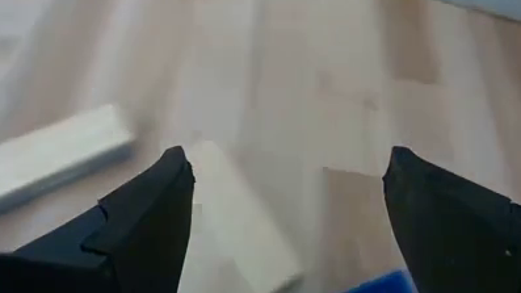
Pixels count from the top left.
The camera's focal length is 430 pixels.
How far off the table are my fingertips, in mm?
The tips are 104 millimetres up.
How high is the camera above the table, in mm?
The camera is at 202 millimetres.
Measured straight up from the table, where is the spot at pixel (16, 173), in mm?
Its height is 15 millimetres.
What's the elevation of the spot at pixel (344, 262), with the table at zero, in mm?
Its height is 0 millimetres.
